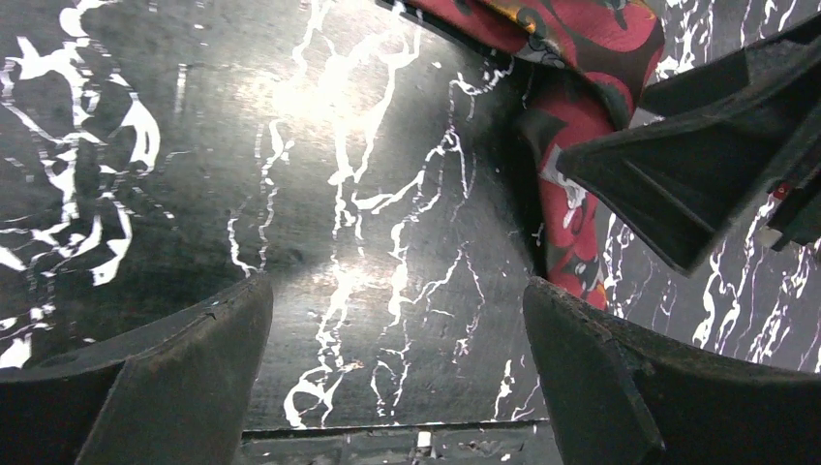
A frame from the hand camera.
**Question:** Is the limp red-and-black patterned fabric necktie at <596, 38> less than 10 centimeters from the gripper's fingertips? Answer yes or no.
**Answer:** No

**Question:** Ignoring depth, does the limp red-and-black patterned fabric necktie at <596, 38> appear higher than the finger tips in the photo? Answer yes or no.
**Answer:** Yes

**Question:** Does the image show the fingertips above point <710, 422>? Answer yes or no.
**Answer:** Yes

